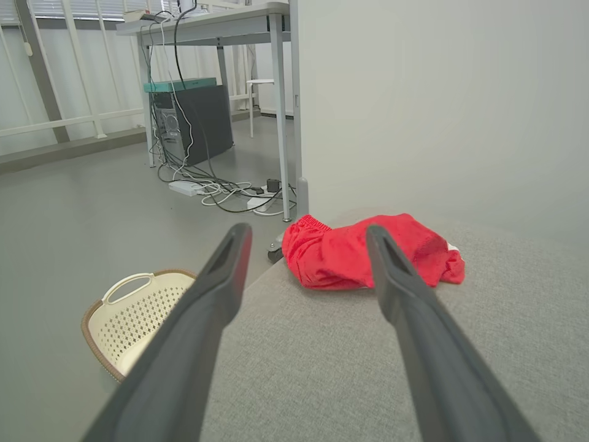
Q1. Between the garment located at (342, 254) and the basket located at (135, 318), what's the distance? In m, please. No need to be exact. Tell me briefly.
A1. I get 0.62 meters.

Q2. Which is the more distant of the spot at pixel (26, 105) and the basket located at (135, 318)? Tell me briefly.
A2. It's the spot at pixel (26, 105).

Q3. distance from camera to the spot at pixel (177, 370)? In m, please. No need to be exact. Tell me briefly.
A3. The spot at pixel (177, 370) sits about 0.06 meters away.

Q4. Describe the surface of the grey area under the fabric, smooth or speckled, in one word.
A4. Speckled

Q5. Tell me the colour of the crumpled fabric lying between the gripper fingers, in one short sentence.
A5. The crumpled fabric is red.

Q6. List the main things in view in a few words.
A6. Crumpled cloth, basket, table, computer tower, cables, gripper fingers

